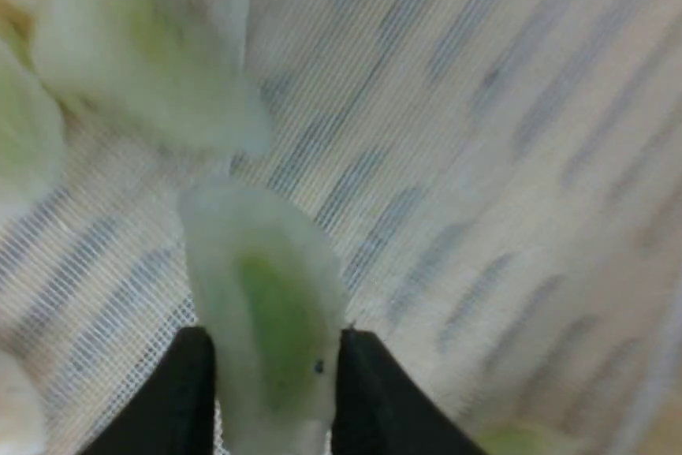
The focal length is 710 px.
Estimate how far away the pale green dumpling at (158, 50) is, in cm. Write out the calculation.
True size ~ 2.7 cm
Endpoints: (94, 107), (197, 17)
Size in the image = sqrt((197 - 94)**2 + (107 - 17)**2) = 137 px
Distance from the camera = focal length * true size / size in the image = 710 * 2.7 / 137 = 14.0 cm
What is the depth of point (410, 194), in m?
0.16
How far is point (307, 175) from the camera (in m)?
0.15
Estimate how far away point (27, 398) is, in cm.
15.5
